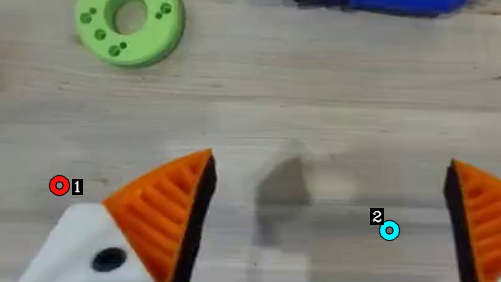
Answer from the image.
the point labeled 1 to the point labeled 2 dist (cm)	29.7
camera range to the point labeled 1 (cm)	43.3
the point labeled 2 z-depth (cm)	39.5
